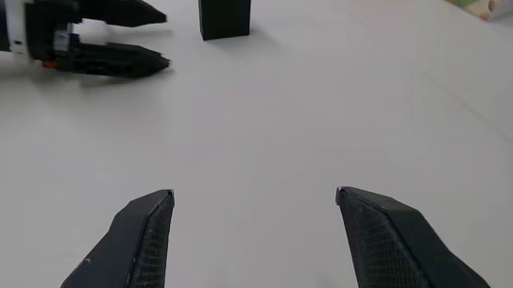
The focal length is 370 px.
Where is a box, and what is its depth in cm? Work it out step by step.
Location: (225, 2)
Edges: (198, 5), (250, 1)
Apparent span = sqrt((250 - 198)^2 + (5 - 1)^2) = 52 px
Actual span: about 4.6 cm
Depth = focal length * actual span / apparent span = 370 * 4.6 / 52 = 32.7 cm
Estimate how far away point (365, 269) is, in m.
0.084
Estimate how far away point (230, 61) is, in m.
0.319
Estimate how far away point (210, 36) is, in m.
0.339
